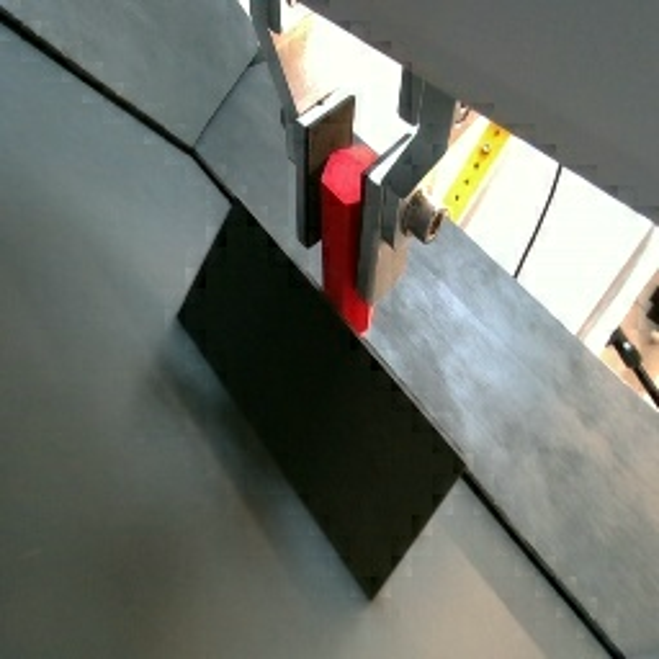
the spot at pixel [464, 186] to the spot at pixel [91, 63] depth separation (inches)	7
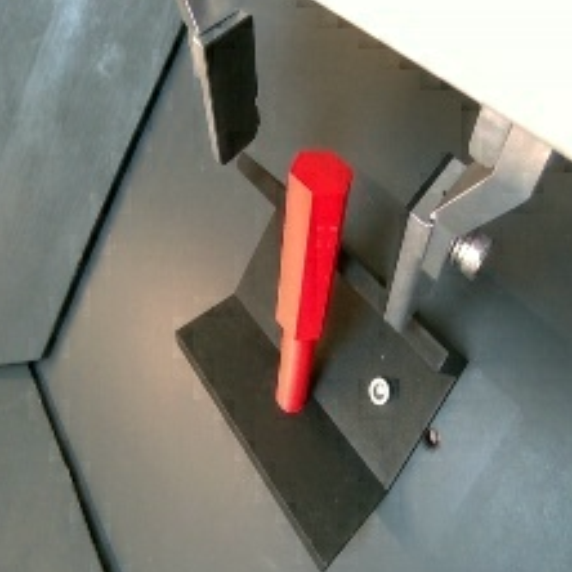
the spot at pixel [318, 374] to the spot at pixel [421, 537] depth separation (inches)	1
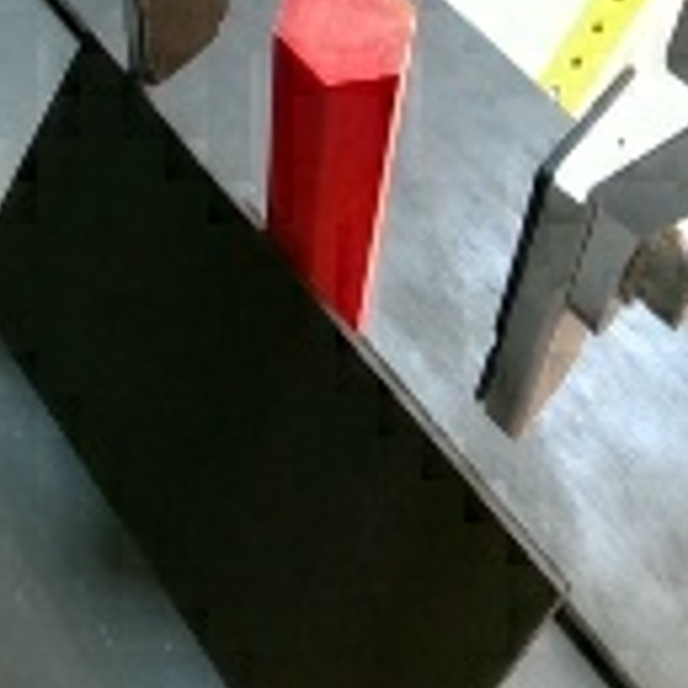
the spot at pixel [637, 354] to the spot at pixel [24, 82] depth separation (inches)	4
